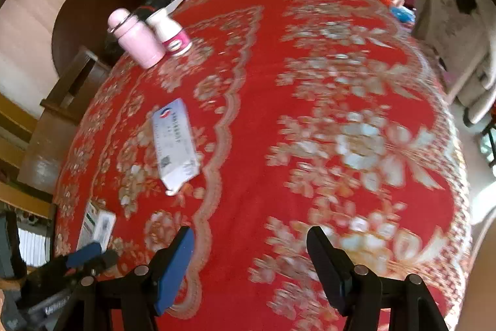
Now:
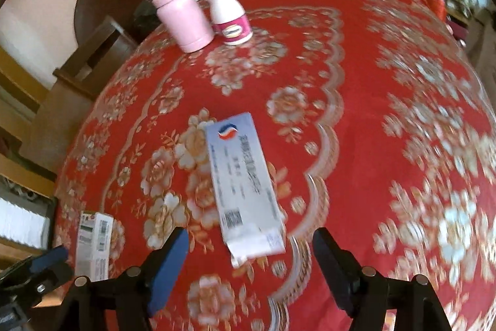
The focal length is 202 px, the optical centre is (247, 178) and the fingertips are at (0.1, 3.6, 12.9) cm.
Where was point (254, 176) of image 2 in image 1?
[178, 133]
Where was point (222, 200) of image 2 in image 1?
[160, 153]
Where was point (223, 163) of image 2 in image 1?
[161, 131]
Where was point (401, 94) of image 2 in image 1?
[298, 55]
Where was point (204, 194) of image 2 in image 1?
[154, 158]
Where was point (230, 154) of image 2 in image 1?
[166, 125]
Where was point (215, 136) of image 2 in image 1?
[158, 117]
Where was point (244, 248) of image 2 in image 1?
[172, 179]
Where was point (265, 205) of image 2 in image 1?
[182, 148]
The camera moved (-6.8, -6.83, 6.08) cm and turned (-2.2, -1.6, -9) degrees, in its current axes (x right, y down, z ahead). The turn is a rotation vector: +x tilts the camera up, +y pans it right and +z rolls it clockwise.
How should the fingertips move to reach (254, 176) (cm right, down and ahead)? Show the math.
Match in image 1: (178, 133)
Lens distortion: too large to triangulate
Depth ~ 15.3 cm
Right of the camera = (x - centre x) * depth / focal length = (254 - 247) * 15.3 / 202 = 0.5 cm
Down from the camera = (y - centre y) * depth / focal length = (176 - 178) * 15.3 / 202 = -0.2 cm
Offset = (right, down, depth) - fingertips = (0.5, -0.2, 15.3) - (0.1, 3.6, 12.9) = (0.4, -3.8, 2.4) cm
Would closing now pinch that exact spot? no
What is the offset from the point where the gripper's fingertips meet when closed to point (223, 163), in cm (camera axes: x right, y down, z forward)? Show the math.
Match in image 1: (161, 131)
Lens distortion: too large to triangulate
Depth ~ 16.5 cm
Right of the camera = (x - centre x) * depth / focal length = (223 - 247) * 16.5 / 202 = -2.0 cm
Down from the camera = (y - centre y) * depth / focal length = (163 - 178) * 16.5 / 202 = -1.2 cm
Offset = (right, down, depth) - fingertips = (-2.0, -1.2, 16.5) - (0.1, 3.6, 12.9) = (-2.1, -4.8, 3.6) cm
Would closing now pinch that exact spot? no
